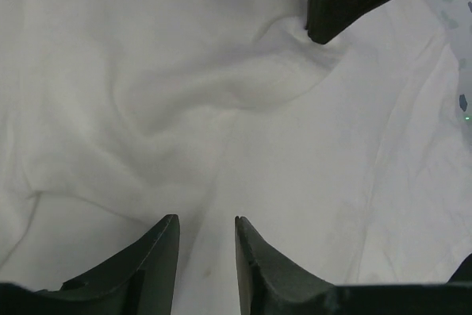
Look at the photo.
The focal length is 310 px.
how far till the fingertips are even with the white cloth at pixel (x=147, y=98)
5.6 cm
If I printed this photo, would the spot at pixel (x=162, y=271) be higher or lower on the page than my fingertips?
lower
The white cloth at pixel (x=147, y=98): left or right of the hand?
left
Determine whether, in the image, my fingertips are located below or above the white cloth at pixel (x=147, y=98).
below
